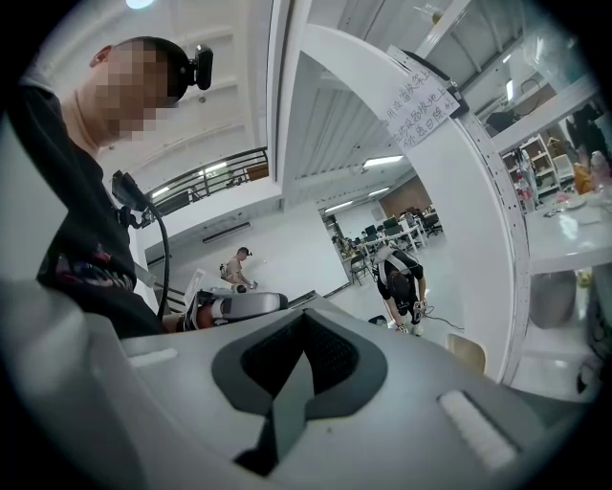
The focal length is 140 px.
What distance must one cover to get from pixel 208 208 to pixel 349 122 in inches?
115.72

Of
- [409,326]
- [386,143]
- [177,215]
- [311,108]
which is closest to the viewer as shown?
[311,108]

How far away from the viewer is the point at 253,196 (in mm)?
2736

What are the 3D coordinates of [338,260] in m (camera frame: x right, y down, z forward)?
(0.888, 0.606, 4.140)

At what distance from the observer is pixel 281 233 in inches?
154.10

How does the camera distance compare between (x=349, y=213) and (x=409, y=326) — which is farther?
(x=349, y=213)

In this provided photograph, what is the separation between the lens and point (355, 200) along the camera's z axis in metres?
4.979

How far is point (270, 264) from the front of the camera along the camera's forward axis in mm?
3674

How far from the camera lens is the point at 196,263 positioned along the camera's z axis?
10.427 feet

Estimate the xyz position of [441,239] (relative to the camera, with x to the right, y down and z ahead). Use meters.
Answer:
(4.154, -0.007, 3.557)

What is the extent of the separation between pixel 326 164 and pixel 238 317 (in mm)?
3283

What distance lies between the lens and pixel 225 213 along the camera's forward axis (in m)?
2.596

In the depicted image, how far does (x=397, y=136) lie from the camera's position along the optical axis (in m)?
0.457

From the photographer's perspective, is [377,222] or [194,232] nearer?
[194,232]

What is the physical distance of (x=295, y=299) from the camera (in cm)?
363.9

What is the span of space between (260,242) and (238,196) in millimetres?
1417

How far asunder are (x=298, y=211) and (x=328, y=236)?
3.733ft

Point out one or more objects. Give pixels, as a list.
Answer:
- bin (466, 352)
